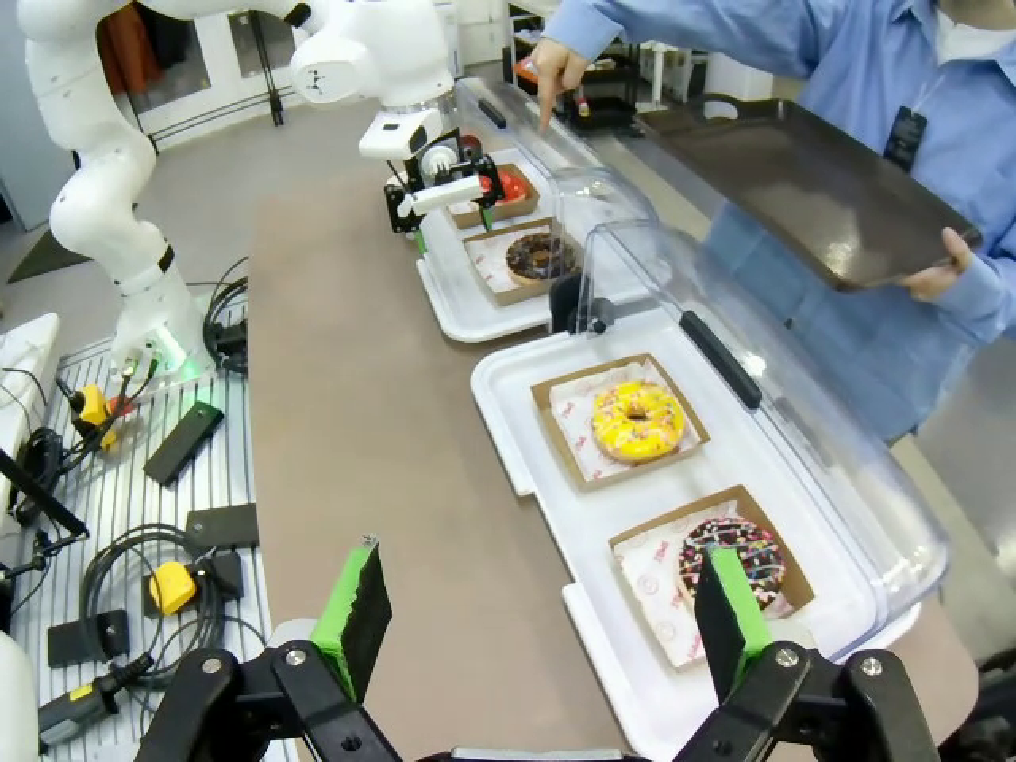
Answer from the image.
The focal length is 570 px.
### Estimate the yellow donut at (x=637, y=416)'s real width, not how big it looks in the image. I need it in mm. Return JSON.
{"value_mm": 90}

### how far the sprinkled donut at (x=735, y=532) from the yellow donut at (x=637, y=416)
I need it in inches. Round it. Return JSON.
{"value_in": 6}

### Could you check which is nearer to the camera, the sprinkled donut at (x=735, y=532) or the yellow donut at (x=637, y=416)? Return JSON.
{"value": "sprinkled donut"}

